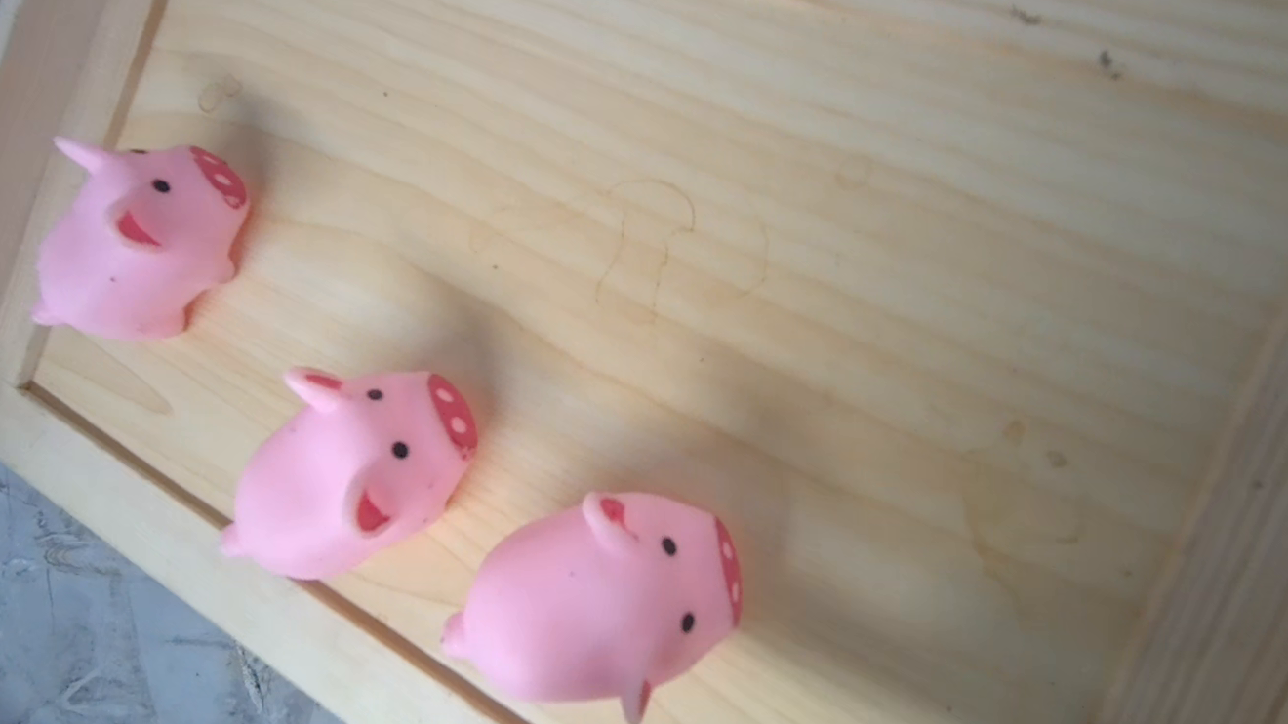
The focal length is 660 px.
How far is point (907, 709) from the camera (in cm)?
11.1
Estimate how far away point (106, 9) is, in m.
0.172
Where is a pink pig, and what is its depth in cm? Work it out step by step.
Pixel: (607, 588)
Edges: (504, 539), (699, 659)
Apparent size = √((699 - 504)² + (659 - 539)²) = 229 px
Physical size ≈ 3.7 cm
Depth = focal length × physical size / apparent size = 660 × 3.7 / 229 = 10.7 cm
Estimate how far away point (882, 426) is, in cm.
11.5
